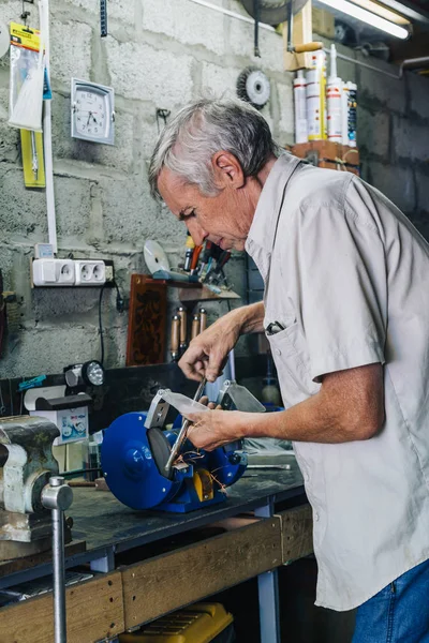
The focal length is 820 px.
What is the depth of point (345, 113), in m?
3.79
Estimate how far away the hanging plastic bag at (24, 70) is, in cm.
257.2
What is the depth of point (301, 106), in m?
3.72
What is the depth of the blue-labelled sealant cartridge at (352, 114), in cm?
385.5
